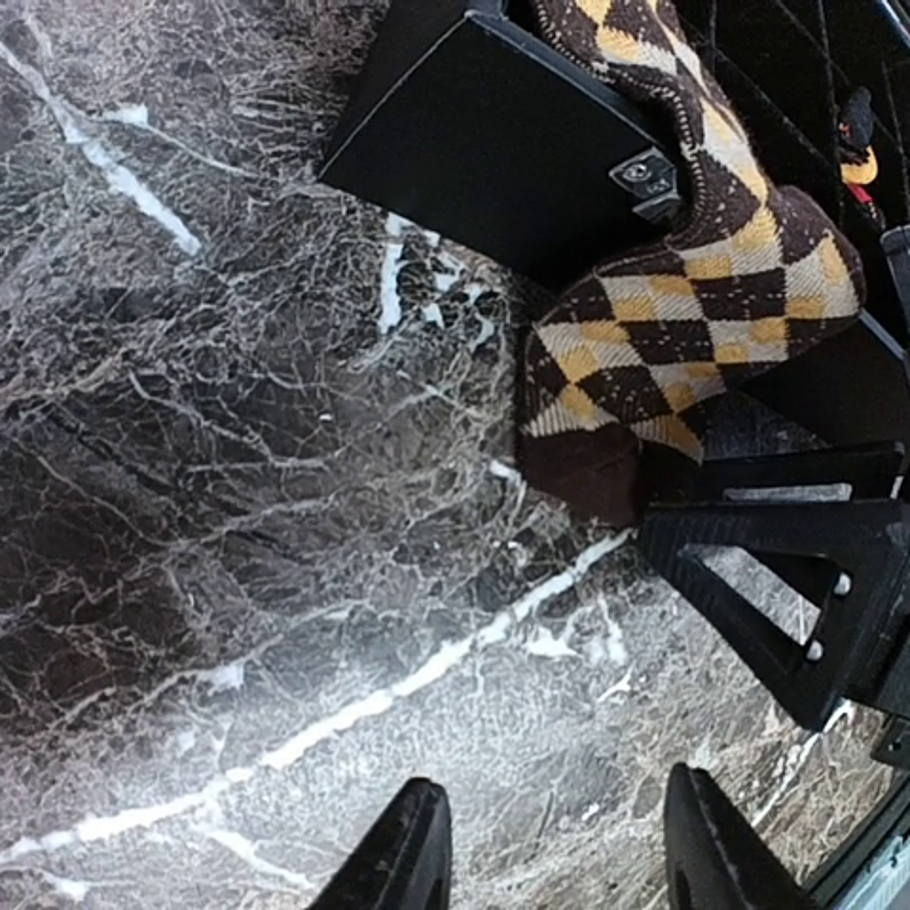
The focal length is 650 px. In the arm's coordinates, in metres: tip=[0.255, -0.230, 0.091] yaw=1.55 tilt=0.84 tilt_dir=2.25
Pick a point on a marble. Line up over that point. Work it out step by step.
Marble: pixel (266, 586)
Going straight down, the gripper lands at: (351, 690)
Gap right in the image: about -0.022 m
Gap up in the image: about 0.029 m
Image right, in the arm's axes = (cos(yaw), sin(yaw)) = (cos(1.55), sin(1.55)) = (0.021, 1.000)
Image up, in the arm's axes = (-sin(yaw), cos(yaw)) = (-1.000, 0.021)
Move = gap right * image right + gap up * image up = -0.022 * (0.021, 1.000) + 0.029 * (-1.000, 0.021) = (-0.029, -0.021) m
New position = tip + move = (0.255, -0.230) + (-0.029, -0.021) = (0.226, -0.251) m
Distance to move = sqrt((-0.029)^2 + (-0.021)^2) = 0.036 m
Lined up already (within 0.02 m)? 0.036 >= 0.02, so no
